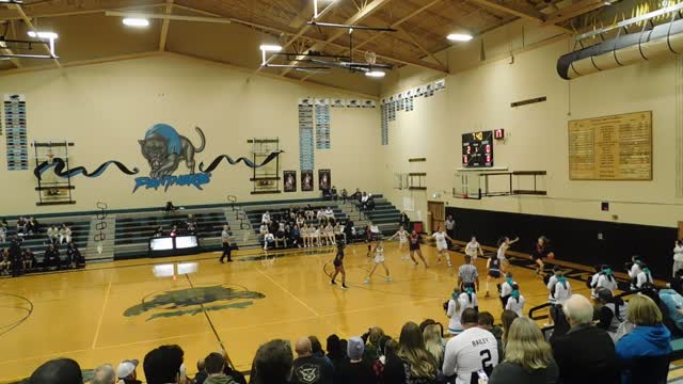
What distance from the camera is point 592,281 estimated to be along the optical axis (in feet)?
33.3

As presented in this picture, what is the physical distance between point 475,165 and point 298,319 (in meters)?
12.4

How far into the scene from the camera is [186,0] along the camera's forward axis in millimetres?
20078

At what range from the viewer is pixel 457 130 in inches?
847

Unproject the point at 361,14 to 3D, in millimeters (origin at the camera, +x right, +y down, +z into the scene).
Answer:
(633, -5698, 15477)

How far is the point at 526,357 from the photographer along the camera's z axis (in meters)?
3.10

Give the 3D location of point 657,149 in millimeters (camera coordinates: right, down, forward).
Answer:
(8620, -1148, 13148)

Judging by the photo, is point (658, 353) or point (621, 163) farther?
point (621, 163)

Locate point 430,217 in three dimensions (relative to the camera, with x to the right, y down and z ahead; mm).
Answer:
(4428, 1246, 23984)

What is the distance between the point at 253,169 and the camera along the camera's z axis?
2644 cm

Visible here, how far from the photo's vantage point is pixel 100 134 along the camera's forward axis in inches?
935

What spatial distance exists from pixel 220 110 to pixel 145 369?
77.9 feet

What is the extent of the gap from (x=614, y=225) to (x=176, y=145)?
19983 millimetres

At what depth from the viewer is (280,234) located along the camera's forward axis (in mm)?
22422

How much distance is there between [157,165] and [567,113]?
19.0 m

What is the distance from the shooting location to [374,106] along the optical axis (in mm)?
28828

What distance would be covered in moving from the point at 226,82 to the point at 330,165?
7.31 meters

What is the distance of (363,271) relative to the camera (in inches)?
637

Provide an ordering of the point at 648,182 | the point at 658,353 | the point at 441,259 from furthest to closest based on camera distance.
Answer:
the point at 441,259
the point at 648,182
the point at 658,353

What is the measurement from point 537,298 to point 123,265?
15525mm

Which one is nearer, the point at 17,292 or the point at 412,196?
the point at 17,292

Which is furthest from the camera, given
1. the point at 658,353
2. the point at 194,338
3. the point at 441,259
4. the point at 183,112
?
the point at 183,112

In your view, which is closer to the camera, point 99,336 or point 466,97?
point 99,336
